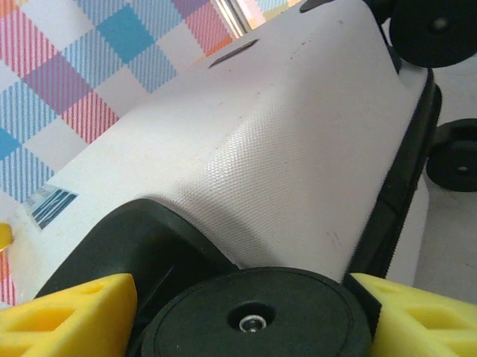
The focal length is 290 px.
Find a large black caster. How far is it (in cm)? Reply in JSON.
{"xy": [452, 156], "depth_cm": 26.3}
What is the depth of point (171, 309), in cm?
7.6
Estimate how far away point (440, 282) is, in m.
0.24
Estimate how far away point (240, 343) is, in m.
0.06
